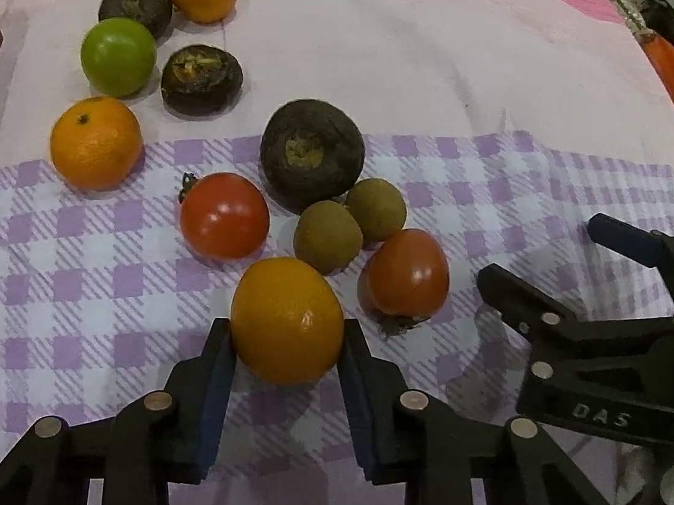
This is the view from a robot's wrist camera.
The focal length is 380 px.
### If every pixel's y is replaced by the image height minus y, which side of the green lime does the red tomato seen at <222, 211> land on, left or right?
Right

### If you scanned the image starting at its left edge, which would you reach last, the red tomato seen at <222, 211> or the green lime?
The red tomato

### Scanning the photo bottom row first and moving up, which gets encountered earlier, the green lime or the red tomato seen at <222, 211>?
The red tomato

